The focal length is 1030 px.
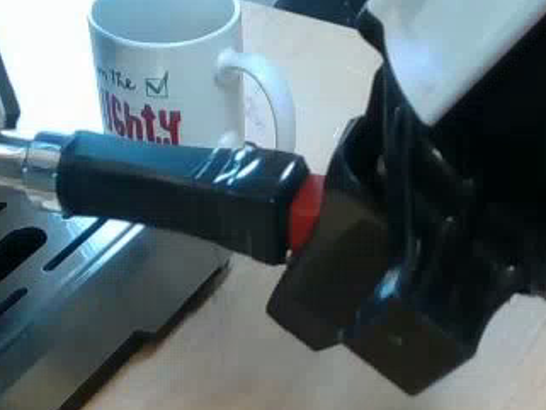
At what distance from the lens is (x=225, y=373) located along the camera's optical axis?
1.543 feet

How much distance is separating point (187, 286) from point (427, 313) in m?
0.301

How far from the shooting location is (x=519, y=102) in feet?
0.726

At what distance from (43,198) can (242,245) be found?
7.9cm

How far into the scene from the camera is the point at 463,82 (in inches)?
8.47

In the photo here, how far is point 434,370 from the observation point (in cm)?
20.1

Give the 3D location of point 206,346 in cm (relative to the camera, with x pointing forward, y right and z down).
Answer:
(48.5, -3.1, 6.7)

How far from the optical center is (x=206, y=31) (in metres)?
0.586

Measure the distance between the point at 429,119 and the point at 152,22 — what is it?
0.394 metres

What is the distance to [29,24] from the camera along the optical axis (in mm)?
744

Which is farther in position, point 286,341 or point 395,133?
point 286,341

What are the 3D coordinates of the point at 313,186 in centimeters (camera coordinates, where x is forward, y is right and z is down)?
(29.3, 1.2, -0.5)

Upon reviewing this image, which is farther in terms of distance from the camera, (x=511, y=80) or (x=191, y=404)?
(x=191, y=404)

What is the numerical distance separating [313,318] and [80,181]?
9.0cm

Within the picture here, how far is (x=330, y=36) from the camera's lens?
0.730 meters

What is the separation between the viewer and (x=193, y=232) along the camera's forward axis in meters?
0.311

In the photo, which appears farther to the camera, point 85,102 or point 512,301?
point 85,102

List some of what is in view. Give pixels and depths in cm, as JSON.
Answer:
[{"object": "mug", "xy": [165, 62], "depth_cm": 52.7}, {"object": "holder", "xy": [87, 176], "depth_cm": 32.3}]
